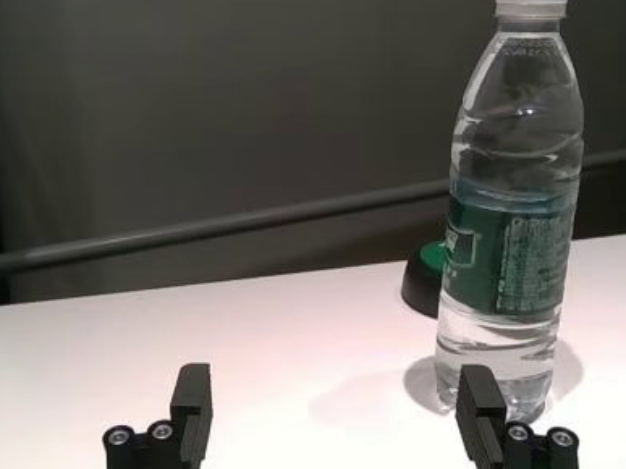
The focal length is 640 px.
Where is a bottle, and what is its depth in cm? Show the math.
Location: (518, 147)
Edges: (450, 186), (574, 201)
Span in the image = √((574 - 450)² + (201 - 186)²) = 125 px
Actual span ≈ 5.5 cm
Depth = focal length · actual span / span in the image = 640 · 5.5 / 125 = 28.2 cm
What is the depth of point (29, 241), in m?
0.85
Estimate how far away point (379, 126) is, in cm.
100.8
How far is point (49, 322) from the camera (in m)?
0.44
